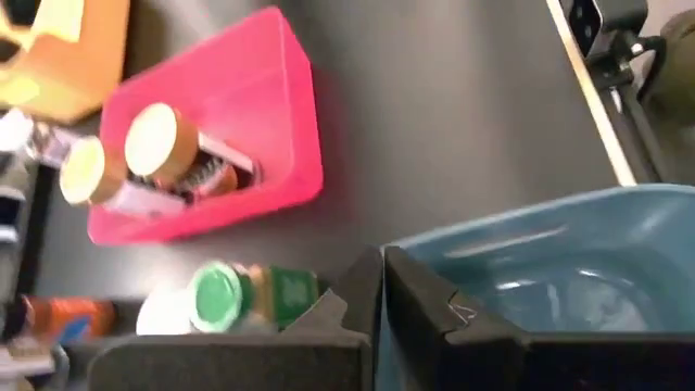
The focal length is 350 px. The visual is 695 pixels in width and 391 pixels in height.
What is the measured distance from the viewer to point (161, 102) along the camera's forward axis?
1.419 ft

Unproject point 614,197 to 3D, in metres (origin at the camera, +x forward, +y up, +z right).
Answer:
(0.139, 0.001, 0.105)

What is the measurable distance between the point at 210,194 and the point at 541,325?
29.5 cm

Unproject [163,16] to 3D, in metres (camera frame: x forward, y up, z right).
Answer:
(0.537, 0.281, -0.289)

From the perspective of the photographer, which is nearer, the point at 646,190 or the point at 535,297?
the point at 646,190

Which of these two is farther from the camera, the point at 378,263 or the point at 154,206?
the point at 154,206

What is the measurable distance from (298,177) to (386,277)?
0.21m

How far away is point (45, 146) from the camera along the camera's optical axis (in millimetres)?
429

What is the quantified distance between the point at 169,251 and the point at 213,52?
228 millimetres

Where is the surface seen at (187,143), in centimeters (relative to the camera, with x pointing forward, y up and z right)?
(28.7, 4.5, -13.4)

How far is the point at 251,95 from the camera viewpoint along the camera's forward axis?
0.41m

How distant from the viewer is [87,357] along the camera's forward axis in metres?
0.41

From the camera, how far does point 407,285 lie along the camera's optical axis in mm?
78

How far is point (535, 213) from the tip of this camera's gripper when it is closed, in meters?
0.08

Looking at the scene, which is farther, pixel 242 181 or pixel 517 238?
pixel 242 181

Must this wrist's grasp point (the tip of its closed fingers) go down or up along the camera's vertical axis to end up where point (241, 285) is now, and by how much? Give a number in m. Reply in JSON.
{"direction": "down", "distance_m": 0.036}

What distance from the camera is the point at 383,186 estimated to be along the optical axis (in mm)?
315

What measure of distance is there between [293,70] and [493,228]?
0.25 m

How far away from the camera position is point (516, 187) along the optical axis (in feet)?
0.89

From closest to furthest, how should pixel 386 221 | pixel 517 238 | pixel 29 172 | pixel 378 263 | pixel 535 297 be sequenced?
pixel 378 263, pixel 517 238, pixel 535 297, pixel 386 221, pixel 29 172

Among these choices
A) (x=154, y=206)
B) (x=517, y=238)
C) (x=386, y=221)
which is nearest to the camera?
(x=517, y=238)

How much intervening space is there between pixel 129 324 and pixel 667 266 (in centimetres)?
48.6

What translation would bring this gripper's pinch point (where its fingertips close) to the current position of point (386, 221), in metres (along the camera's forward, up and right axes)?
(0.197, 0.000, 0.021)

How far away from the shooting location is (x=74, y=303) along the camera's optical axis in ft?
1.26

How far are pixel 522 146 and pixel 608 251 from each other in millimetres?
101

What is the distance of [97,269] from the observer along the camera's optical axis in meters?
0.45

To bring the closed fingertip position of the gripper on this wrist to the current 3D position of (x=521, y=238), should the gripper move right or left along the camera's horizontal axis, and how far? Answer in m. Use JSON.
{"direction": "right", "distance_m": 0.077}
